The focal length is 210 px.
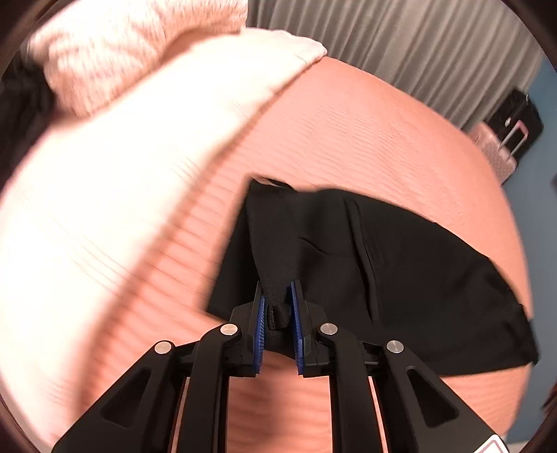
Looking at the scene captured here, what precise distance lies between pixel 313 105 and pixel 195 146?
30.6cm

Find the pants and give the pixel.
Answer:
(400, 265)

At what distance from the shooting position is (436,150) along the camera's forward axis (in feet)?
1.67

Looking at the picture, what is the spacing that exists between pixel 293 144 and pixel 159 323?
31.3 centimetres

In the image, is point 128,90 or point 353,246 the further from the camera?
point 128,90

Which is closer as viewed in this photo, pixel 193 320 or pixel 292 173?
pixel 193 320

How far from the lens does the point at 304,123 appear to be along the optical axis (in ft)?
1.22

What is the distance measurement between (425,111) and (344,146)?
0.81 metres

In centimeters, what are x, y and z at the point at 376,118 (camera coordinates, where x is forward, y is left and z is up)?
(47.5, -25.8, 30.6)

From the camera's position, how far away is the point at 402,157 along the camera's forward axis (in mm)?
405

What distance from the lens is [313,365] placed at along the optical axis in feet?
0.20

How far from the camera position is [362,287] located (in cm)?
19.5

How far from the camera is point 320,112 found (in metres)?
0.41

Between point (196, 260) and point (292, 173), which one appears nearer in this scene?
point (196, 260)

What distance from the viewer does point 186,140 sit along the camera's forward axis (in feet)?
0.82

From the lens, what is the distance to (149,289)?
0.19 m

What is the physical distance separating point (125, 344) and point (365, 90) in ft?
2.90

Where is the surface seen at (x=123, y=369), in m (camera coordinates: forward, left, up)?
(0.139, 0.155, -0.134)
